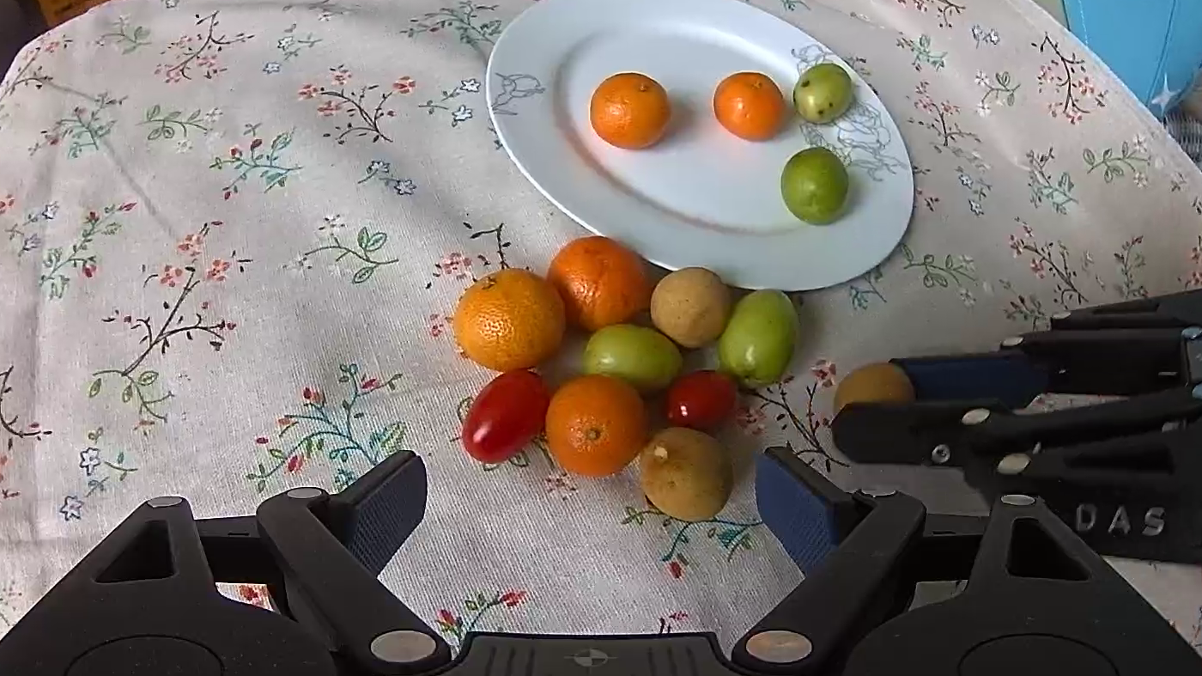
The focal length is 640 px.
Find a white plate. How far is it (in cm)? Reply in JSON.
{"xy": [699, 198], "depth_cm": 25.5}
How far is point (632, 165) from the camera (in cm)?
25.8
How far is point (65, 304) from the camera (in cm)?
18.3
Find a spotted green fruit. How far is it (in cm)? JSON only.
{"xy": [813, 175], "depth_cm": 24.0}
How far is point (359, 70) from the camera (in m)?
0.271
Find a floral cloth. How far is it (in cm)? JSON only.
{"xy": [240, 191], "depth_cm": 22.6}
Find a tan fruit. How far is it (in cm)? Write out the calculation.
Location: (689, 307)
Opposite edges: (659, 281), (724, 328)
Span in pixels = sqrt((724 - 659)**2 + (328 - 281)**2) = 80 px
True span ~ 2.6 cm
Depth = focal length * true span / span in pixels = 640 * 2.6 / 80 = 20.8 cm
